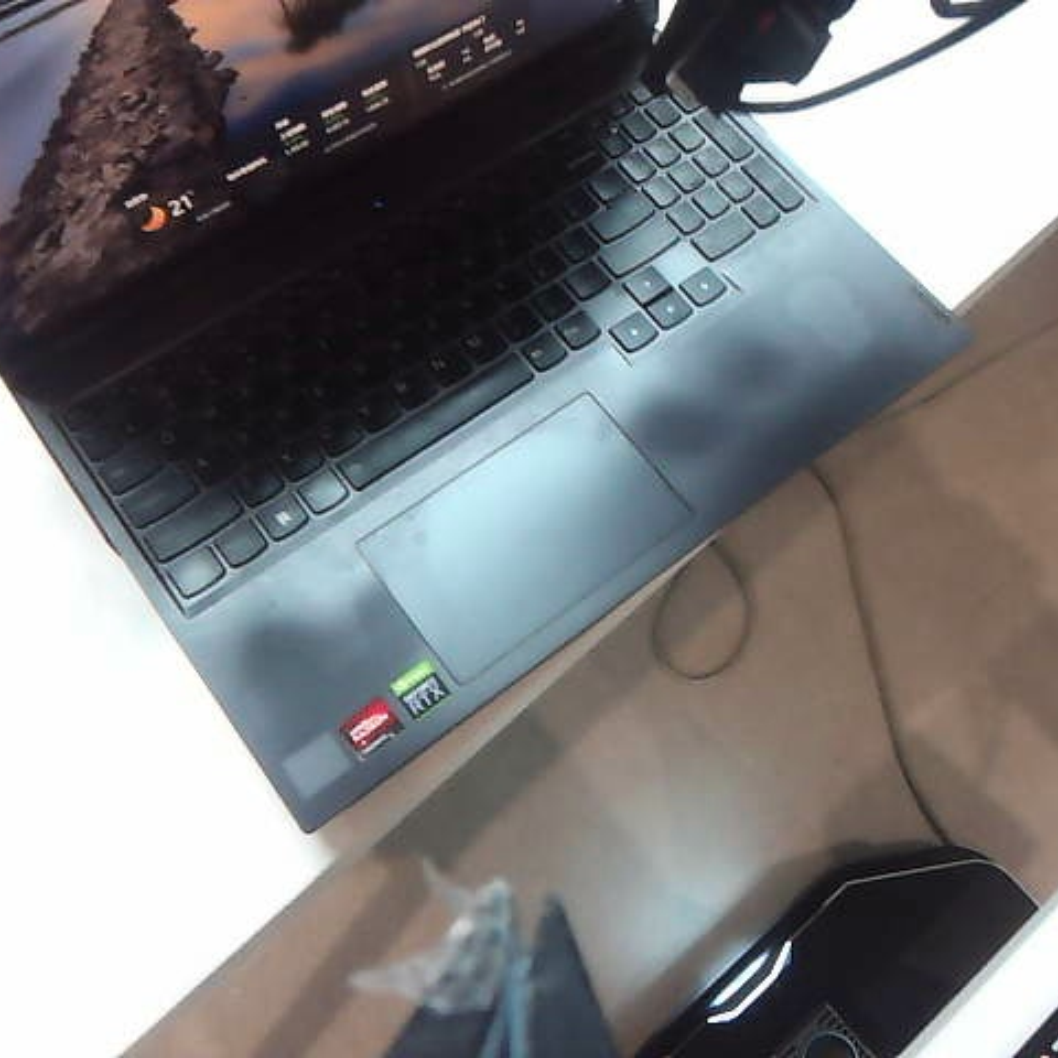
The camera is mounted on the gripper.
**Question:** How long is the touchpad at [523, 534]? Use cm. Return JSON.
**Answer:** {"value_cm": 11.9}

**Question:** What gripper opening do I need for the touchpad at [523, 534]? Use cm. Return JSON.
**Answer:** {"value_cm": 7.3}

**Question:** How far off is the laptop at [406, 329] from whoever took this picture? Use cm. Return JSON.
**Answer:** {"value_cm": 45.3}

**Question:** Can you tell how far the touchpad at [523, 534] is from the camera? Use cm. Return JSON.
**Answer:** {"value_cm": 41.7}

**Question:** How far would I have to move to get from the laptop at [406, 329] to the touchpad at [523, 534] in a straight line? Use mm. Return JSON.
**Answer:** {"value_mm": 114}

